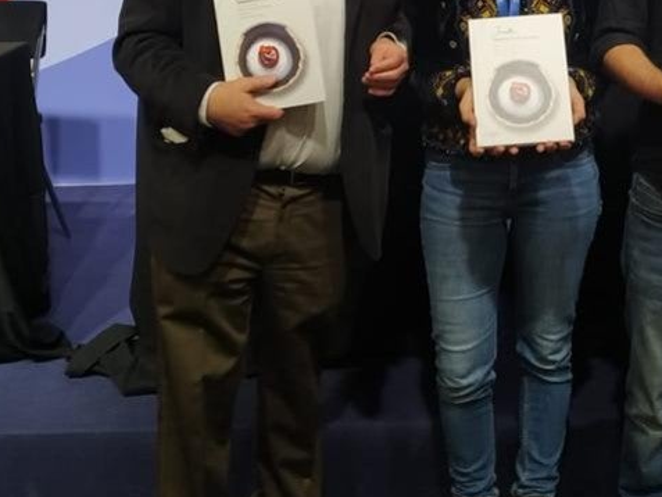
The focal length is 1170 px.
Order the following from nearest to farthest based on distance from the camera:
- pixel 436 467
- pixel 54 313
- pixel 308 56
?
pixel 308 56 < pixel 436 467 < pixel 54 313

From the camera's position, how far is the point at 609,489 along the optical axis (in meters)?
2.64

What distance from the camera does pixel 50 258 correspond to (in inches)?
154

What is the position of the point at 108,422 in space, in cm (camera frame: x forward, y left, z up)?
(280, 49, -39)

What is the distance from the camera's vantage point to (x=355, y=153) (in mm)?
2055

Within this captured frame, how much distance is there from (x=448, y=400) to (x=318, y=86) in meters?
0.68

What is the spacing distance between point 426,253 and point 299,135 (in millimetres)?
316

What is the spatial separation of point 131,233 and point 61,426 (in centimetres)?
145

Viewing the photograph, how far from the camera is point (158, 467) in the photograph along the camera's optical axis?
2209 mm

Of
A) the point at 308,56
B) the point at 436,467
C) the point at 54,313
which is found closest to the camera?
the point at 308,56

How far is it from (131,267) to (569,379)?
1.97 metres

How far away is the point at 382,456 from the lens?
2690mm

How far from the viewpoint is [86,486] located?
2803 millimetres

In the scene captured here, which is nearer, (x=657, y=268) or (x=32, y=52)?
(x=657, y=268)

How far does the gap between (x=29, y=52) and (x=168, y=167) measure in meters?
1.88

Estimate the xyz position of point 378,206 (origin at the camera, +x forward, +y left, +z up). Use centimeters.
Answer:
(208, -8, 7)

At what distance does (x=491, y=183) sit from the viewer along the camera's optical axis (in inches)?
79.1

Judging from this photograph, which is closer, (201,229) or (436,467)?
(201,229)

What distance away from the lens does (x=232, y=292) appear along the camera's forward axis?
84.8 inches

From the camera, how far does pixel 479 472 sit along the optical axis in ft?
7.61

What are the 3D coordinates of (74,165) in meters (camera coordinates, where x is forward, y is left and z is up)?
(4.81, 0.99, 0.33)

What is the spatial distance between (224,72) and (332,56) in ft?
0.60

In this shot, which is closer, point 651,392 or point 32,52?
point 651,392
